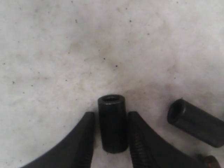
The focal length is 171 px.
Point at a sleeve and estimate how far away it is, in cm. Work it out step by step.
Pixel: (112, 130)
Edges: (110, 94), (116, 153)
Span in pixels = √((116 − 110)² + (153 − 94)²) = 59 px
Physical span ≈ 3.7 cm
Depth = focal length × physical span / span in pixels = 171 × 3.7 / 59 = 10.7 cm
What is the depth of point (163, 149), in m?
0.072
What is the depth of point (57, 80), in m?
0.115
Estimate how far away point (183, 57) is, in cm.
11.1
